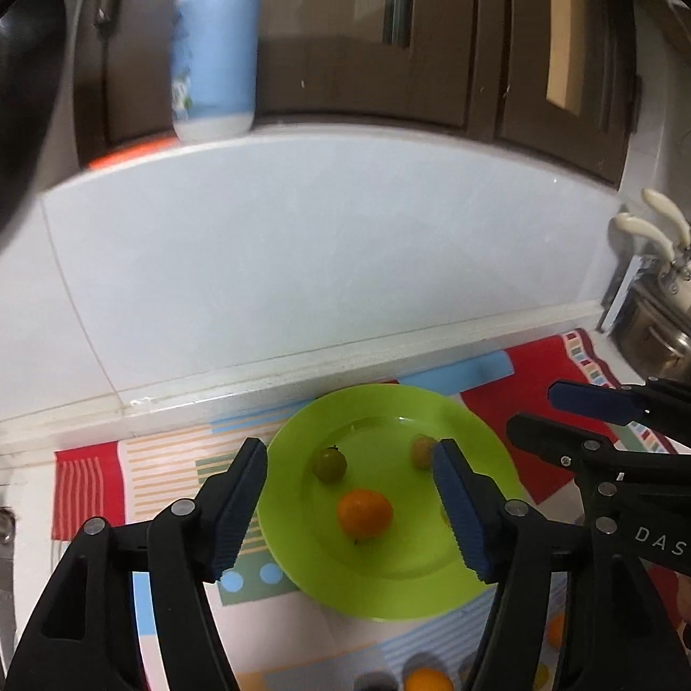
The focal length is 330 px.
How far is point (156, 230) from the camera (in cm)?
17.5
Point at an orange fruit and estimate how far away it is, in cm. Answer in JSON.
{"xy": [364, 512], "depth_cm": 20.7}
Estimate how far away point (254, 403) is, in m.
0.288
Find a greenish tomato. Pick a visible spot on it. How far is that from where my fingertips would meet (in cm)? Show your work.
Where the fingertips would meet: pixel (349, 445), depth ≈ 13.1 cm
Greenish tomato: pixel (329, 464), depth ≈ 24.9 cm
Forward = object depth − fingertip depth = 24.9 − 13.1 = 11.8 cm
Right of the fingertips ≈ -1.6 cm
Down from the fingertips ≈ 4.7 cm
Distance = √(forward² + right² + down²) = √(11.8² + (-1.6)² + 4.7²) = 12.8 cm
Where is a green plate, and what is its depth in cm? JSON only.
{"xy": [406, 584], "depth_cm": 18.9}
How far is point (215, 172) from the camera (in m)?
0.167
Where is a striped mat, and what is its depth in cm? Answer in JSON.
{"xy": [87, 489], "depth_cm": 21.3}
